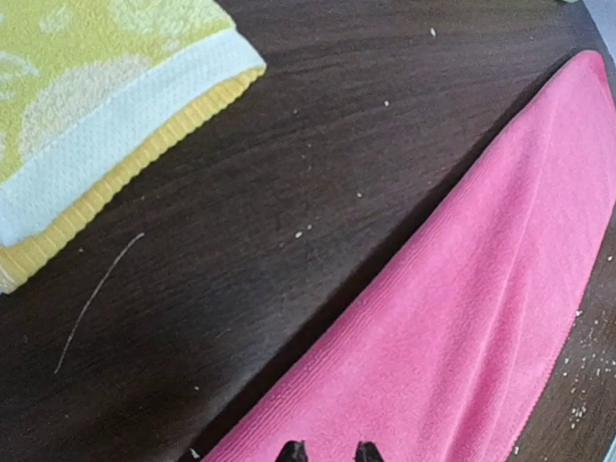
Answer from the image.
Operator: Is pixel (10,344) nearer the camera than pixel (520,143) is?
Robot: Yes.
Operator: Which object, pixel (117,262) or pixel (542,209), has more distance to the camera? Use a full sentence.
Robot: Of pixel (117,262) and pixel (542,209), the more distant from the viewpoint is pixel (542,209).
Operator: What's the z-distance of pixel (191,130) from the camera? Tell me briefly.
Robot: Pixel (191,130) lies at roughly 13 centimetres from the camera.
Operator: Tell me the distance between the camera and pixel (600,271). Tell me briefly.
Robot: The camera's distance to pixel (600,271) comes out to 28 centimetres.
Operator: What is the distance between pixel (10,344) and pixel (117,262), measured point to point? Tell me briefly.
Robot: The distance of pixel (10,344) from pixel (117,262) is about 5 centimetres.
